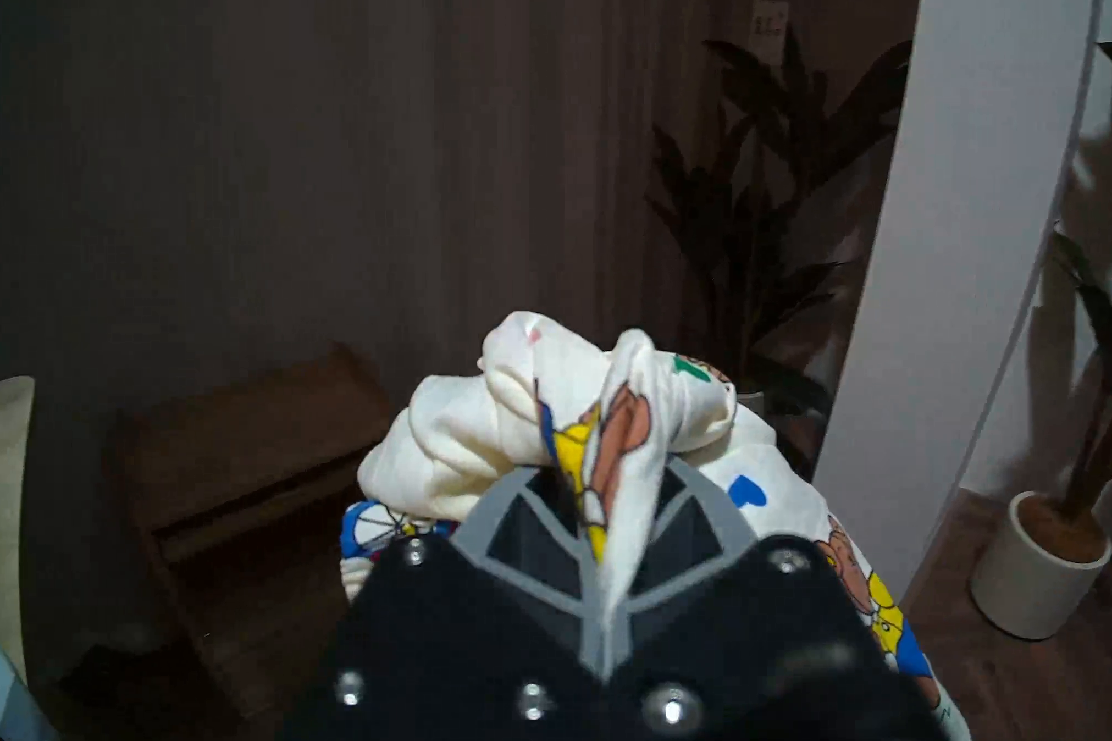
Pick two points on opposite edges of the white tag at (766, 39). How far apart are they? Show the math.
True size ≈ 12.3 cm
Edge pixels: (763, 63), (771, 0)
Size in the image = sqrt((771 - 763)^2 + (63 - 0)^2) = 64 px
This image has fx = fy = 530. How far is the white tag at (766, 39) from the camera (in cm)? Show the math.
Depth = focal length * true size / size in the image = 530 * 12.3 / 64 = 101.9 cm
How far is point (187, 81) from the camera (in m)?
0.660
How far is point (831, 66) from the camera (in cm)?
131.6
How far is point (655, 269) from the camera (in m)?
1.497
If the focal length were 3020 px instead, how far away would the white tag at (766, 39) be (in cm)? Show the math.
Depth = focal length * true size / size in the image = 3020 * 12.3 / 64 = 580.4 cm
